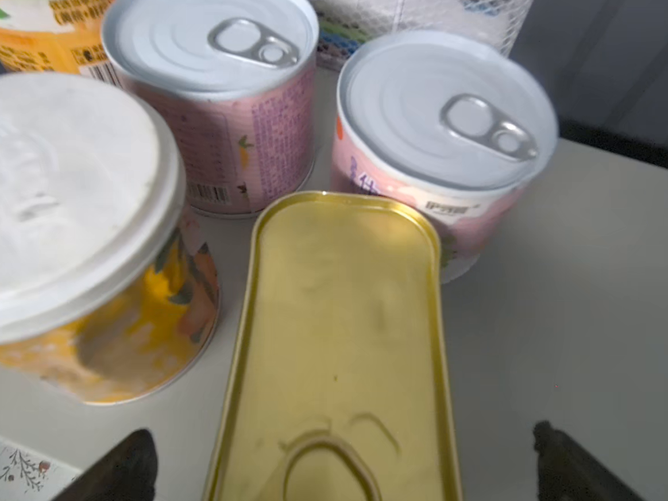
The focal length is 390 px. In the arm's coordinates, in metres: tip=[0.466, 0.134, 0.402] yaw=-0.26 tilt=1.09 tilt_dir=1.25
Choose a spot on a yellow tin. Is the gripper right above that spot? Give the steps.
Yellow tin: at (333, 490)
Going straight down, the gripper lands at: (345, 452)
Offset right in the image ~ -0.004 m
Offset up in the image ~ -0.008 m
Image right, in the arm's axes = (cos(yaw), sin(yaw)) = (cos(-0.26), sin(-0.26)) = (0.966, -0.257)
Image up, in the arm's axes = (-sin(yaw), cos(yaw)) = (0.257, 0.966)
Move = offset right * image right + offset up * image up = -0.004 * (0.966, -0.257) + (-0.008) * (0.257, 0.966) = (-0.006, -0.007) m
Target = tip + move = (0.466, 0.134) + (-0.006, -0.007) = (0.460, 0.127) m
Length of the move = sqrt((-0.006)**2 + (-0.007)**2) = 0.009 m
Lined up (within 0.02 m)? 0.009 < 0.02, so yes
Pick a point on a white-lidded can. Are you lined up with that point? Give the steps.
White-lidded can: at (448, 121)
Going straight down, the gripper lands at: (345, 452)
Offset right in the image ~ 0.032 m
Offset up in the image ~ 0.087 m
Image right, in the arm's axes = (cos(yaw), sin(yaw)) = (cos(-0.26), sin(-0.26)) = (0.966, -0.257)
Image up, in the arm's axes = (-sin(yaw), cos(yaw)) = (0.257, 0.966)
Move = offset right * image right + offset up * image up = 0.032 * (0.966, -0.257) + 0.087 * (0.257, 0.966) = (0.053, 0.076) m
Target = tip + move = (0.466, 0.134) + (0.053, 0.076) = (0.519, 0.210) m
Length of the move = sqrt(0.053**2 + 0.076**2) = 0.093 m
Lined up (within 0.02 m)? 0.093 >= 0.02, so no
